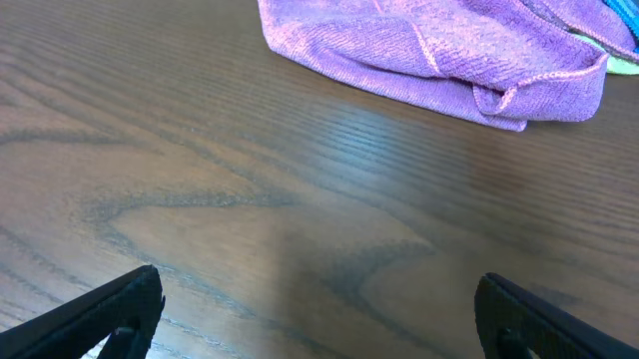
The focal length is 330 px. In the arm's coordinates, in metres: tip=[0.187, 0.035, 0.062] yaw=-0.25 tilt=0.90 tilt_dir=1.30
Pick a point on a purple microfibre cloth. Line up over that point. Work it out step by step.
Purple microfibre cloth: at (480, 60)
Going straight down, the gripper lands at: (311, 315)
Gap right in the image: about 0.096 m
Gap up in the image: about 0.136 m
Image right, in the arm's axes = (cos(yaw), sin(yaw)) = (cos(-0.25), sin(-0.25)) = (0.969, -0.247)
Image up, in the arm's axes = (-sin(yaw), cos(yaw)) = (0.247, 0.969)
Move = gap right * image right + gap up * image up = 0.096 * (0.969, -0.247) + 0.136 * (0.247, 0.969) = (0.127, 0.108) m
Goal = tip + move = (0.187, 0.035) + (0.127, 0.108) = (0.314, 0.143) m
Distance to move = sqrt(0.127^2 + 0.108^2) = 0.167 m
Lined up to begin with (within 0.02 m)? 0.167 >= 0.02, so no
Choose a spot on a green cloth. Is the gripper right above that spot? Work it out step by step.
Green cloth: at (620, 66)
Going straight down, the gripper lands at: (311, 315)
Gap right in the image: about 0.224 m
Gap up in the image: about 0.172 m
Image right, in the arm's axes = (cos(yaw), sin(yaw)) = (cos(-0.25), sin(-0.25)) = (0.969, -0.247)
Image up, in the arm's axes = (-sin(yaw), cos(yaw)) = (0.247, 0.969)
Move = gap right * image right + gap up * image up = 0.224 * (0.969, -0.247) + 0.172 * (0.247, 0.969) = (0.260, 0.111) m
Goal = tip + move = (0.187, 0.035) + (0.260, 0.111) = (0.447, 0.146) m
Distance to move = sqrt(0.260^2 + 0.111^2) = 0.283 m
Lined up (within 0.02 m)? 0.283 >= 0.02, so no
